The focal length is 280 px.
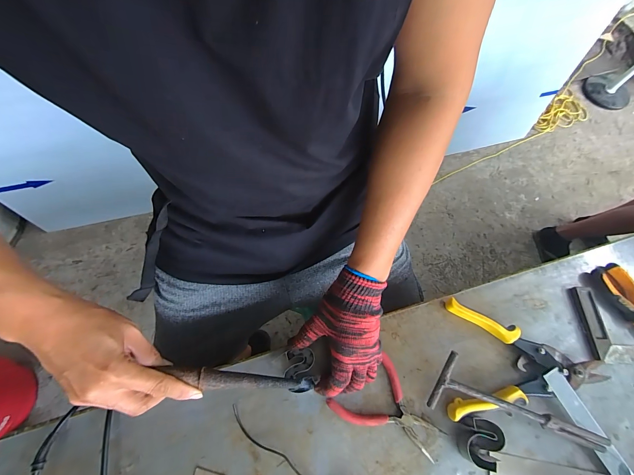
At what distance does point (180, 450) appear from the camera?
0.350 metres

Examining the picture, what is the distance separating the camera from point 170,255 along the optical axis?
42.6 centimetres

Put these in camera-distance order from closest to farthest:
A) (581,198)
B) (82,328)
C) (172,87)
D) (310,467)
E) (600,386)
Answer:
(172,87), (82,328), (310,467), (600,386), (581,198)

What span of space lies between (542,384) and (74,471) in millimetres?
608

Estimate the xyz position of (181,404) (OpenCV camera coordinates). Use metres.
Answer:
(-0.175, 0.216, 0.366)

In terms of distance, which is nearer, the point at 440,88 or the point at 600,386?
the point at 440,88

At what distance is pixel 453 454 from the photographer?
14.36 inches

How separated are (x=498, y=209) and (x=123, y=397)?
1.636 metres

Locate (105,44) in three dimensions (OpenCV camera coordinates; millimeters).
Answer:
(-119, -109, 160)

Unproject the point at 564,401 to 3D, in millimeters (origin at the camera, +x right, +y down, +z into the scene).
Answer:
(334, 221, 379)

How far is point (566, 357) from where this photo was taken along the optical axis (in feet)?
1.343

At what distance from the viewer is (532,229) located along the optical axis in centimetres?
139.1

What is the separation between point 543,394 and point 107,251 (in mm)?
1486

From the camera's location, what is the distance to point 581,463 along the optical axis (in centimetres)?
37.0

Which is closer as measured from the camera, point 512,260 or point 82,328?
point 82,328

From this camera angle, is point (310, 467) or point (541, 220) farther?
point (541, 220)

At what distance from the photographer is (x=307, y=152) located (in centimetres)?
27.7

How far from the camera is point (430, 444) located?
14.45 inches

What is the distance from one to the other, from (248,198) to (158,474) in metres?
0.345

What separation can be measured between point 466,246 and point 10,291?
4.805ft

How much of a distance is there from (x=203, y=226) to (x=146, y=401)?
8.27 inches

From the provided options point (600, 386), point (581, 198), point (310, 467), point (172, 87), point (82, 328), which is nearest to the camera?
point (172, 87)

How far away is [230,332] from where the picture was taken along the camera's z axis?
0.479 metres
